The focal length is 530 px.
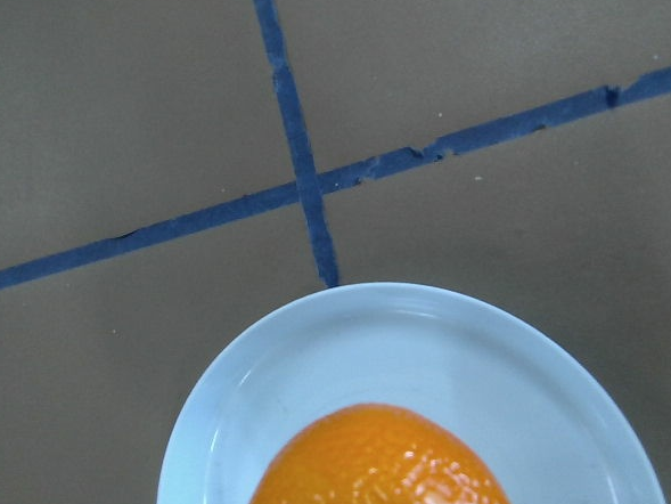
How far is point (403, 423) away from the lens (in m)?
0.168

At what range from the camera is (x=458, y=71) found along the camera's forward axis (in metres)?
0.223

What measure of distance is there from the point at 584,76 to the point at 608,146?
0.030m

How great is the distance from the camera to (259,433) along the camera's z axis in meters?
0.224

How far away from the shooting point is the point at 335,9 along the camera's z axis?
241 mm

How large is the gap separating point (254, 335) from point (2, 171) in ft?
0.583

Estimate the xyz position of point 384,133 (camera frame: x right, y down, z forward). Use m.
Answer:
(0.021, -0.051, 0.229)

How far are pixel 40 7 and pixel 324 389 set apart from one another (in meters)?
0.257

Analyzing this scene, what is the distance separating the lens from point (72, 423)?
0.254 m

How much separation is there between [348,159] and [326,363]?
0.089 m

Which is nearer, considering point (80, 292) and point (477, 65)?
point (477, 65)

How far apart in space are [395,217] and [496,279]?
4.8 centimetres

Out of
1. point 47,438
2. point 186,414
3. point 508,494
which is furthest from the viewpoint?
point 47,438

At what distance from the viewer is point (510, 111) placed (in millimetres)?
216

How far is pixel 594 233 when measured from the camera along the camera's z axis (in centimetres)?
20.3

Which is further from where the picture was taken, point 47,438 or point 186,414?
point 47,438

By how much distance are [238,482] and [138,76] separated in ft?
0.655

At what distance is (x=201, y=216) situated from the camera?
0.812 feet

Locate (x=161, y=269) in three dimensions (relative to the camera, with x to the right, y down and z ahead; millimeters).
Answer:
(-83, 8, 250)

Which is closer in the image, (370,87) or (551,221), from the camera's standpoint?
(551,221)

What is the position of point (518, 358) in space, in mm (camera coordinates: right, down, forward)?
(68, 40, 196)

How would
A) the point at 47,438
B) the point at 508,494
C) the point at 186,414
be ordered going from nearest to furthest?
the point at 508,494 < the point at 186,414 < the point at 47,438

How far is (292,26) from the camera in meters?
0.246
